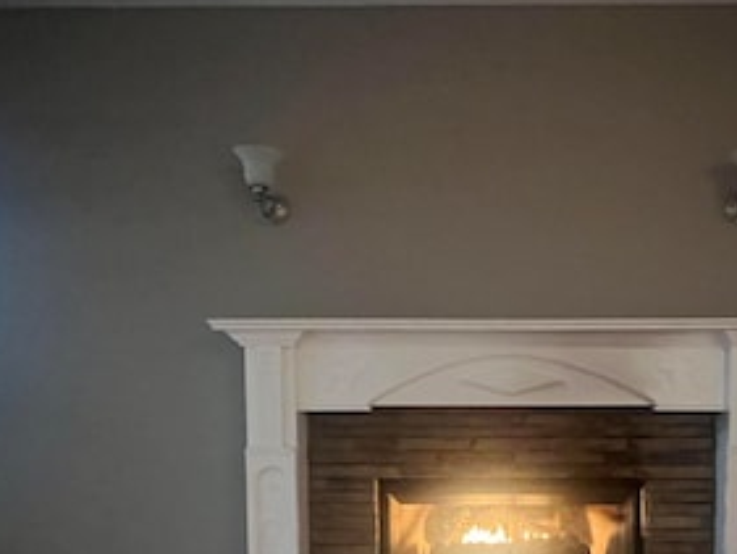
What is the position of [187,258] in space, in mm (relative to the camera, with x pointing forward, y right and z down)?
(3107, -662, -40)

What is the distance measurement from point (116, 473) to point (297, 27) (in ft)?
5.96

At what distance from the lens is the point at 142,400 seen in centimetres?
307

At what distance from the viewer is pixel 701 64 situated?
285 centimetres

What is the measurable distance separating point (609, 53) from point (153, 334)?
2011 mm

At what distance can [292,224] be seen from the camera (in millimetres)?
3051

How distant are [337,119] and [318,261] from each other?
1.73ft

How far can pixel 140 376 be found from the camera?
309cm

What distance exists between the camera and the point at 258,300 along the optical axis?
9.98 ft

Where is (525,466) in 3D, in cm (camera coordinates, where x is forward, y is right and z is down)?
(289, 62, 75)

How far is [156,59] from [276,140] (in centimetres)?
53

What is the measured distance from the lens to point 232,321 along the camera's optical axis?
9.47 ft

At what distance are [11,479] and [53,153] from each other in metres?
1.25

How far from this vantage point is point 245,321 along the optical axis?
287cm

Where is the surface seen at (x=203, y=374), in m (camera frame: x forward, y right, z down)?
(3.05, -0.62, 0.39)

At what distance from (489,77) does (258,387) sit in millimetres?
1430

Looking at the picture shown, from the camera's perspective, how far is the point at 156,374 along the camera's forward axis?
308 cm

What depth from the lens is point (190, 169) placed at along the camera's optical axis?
124 inches
